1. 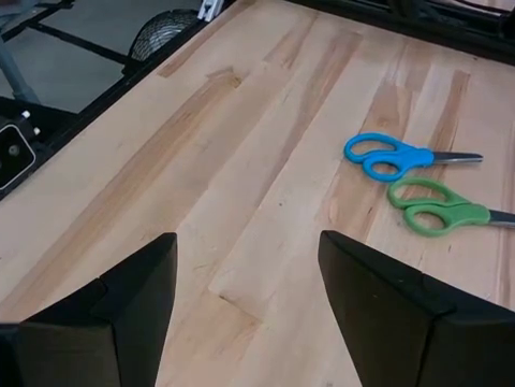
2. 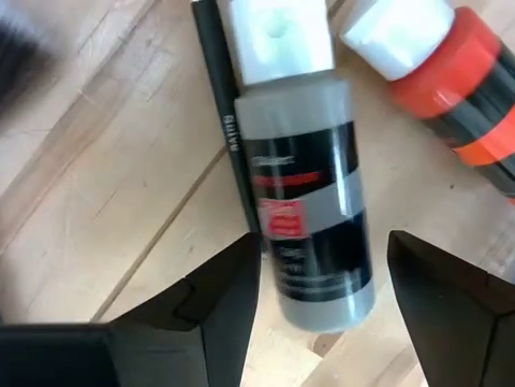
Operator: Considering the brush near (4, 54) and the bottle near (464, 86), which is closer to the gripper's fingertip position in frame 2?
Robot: the bottle
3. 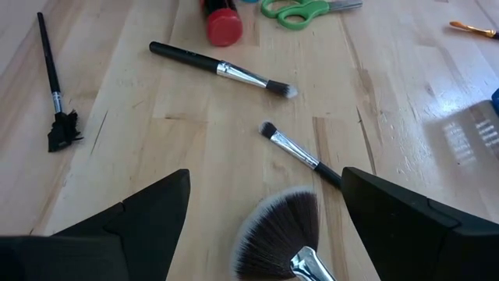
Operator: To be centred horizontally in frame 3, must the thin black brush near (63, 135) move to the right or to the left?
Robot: right
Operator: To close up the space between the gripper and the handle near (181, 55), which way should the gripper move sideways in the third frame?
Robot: left
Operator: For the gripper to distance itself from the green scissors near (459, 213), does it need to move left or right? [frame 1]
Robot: left
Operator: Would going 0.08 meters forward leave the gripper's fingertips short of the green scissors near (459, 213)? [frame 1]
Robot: yes
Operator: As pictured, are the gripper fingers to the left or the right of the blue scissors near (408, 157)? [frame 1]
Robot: left
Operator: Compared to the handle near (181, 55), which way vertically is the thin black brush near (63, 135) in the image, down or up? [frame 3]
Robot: down
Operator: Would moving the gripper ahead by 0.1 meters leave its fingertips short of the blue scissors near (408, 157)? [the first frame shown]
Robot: yes
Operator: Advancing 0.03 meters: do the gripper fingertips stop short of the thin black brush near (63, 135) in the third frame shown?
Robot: yes
